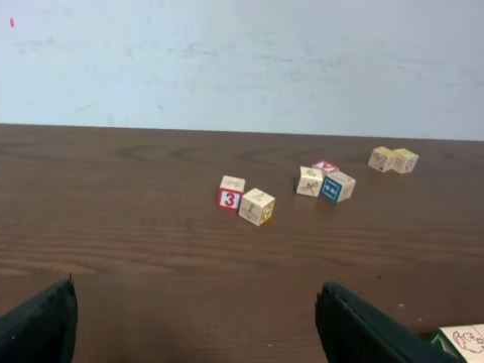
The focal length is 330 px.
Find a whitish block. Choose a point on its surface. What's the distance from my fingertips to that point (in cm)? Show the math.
Where the fingertips would meet: pixel (194, 298), depth ≈ 9.5 cm
Whitish block: pixel (311, 179), depth ≈ 44.4 cm
Ahead = object depth - fingertip depth = 44.4 - 9.5 = 34.9 cm
Right of the fingertips ≈ 15.4 cm
Down from the fingertips ≈ -3.7 cm
Total distance = √(ahead² + right² + down²) = √(34.9² + 15.4² + (-3.7)²) = 38.3 cm
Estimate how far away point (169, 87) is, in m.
0.566
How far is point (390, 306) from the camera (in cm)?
30.9
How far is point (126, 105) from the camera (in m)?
0.574
